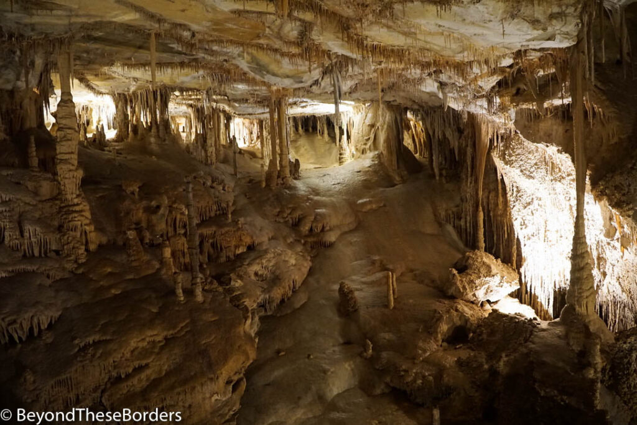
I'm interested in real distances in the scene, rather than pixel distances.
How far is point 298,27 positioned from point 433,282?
25.4ft

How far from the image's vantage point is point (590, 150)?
32.2ft

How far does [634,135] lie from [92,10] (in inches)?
415

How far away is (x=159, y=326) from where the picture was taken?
7.88m

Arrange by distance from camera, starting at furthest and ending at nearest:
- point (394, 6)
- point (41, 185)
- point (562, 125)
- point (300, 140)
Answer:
point (300, 140) → point (562, 125) → point (41, 185) → point (394, 6)

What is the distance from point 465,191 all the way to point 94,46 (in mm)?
11808

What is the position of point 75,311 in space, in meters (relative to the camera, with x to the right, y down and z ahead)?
(-4.23, 1.72, 7.59)

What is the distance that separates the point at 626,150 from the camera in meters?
8.89

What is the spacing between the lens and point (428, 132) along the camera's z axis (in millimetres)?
16719

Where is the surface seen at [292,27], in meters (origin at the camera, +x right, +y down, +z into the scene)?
(-0.50, -3.53, 8.29)

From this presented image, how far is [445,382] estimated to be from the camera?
8836 millimetres

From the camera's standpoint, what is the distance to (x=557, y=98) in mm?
10305

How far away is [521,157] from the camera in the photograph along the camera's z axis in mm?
12688

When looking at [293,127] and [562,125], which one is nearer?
[562,125]

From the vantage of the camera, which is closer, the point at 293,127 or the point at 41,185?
the point at 41,185

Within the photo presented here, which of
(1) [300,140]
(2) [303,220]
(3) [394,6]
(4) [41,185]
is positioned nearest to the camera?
(3) [394,6]

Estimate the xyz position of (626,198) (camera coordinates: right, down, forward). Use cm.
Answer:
(613, -27, 868)

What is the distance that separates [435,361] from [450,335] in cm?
123

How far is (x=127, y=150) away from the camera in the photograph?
567 inches

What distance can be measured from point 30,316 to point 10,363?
77cm

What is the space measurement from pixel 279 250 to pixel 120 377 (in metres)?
5.75

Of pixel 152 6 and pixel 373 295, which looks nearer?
pixel 152 6

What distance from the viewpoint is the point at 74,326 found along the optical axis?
732 cm
